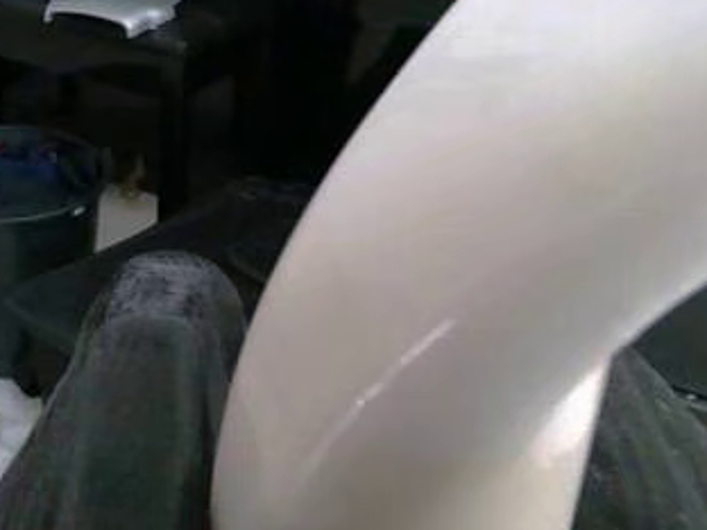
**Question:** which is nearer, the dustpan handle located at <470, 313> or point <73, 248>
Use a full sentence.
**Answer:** Checking the dustpan handle located at <470, 313> against point <73, 248>, the one with less depth is the dustpan handle located at <470, 313>.

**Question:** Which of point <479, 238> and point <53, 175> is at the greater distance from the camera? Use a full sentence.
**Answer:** For point <479, 238> versus point <53, 175>, the deeper object is point <53, 175>.

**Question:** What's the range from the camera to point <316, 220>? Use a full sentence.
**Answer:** The distance from the camera to point <316, 220> is 3.1 inches.

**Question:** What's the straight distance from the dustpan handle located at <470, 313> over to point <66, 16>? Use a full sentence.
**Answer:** The straight-line distance between the dustpan handle located at <470, 313> and point <66, 16> is 44.1 inches.

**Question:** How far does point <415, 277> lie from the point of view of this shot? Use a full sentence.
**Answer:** Relative to the camera, point <415, 277> sits at a depth of 2.8 inches.

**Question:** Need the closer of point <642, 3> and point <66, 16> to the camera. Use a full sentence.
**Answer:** Between point <66, 16> and point <642, 3>, the nearer to the camera turns out to be point <642, 3>.

